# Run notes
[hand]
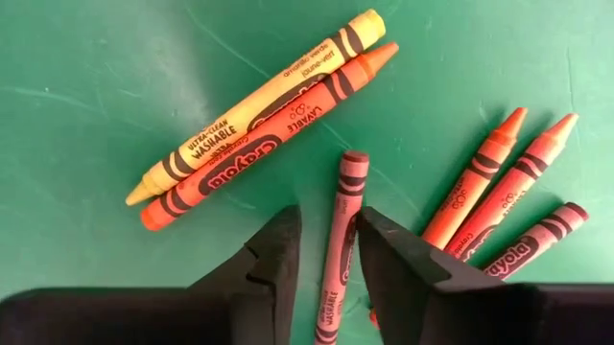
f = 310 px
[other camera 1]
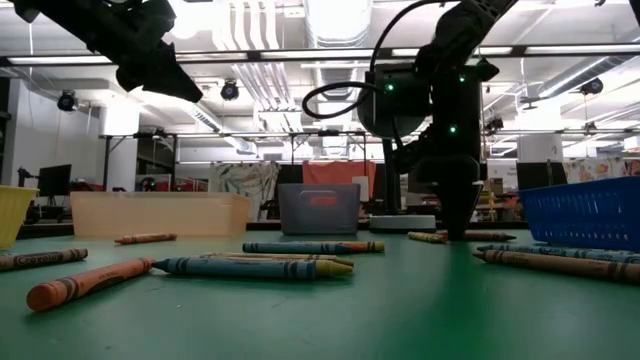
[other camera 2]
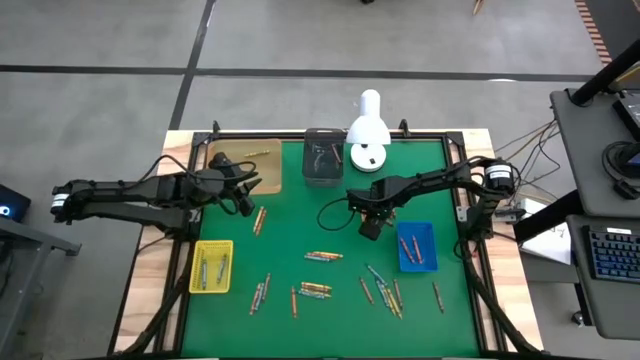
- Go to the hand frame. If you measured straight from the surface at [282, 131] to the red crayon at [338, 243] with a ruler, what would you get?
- 0.043 meters
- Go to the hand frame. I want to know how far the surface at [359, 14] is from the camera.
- 0.091 meters
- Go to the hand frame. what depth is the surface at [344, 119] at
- 0.100 meters
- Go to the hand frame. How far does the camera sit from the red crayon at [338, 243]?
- 0.106 meters
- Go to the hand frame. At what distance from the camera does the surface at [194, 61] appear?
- 0.090 meters
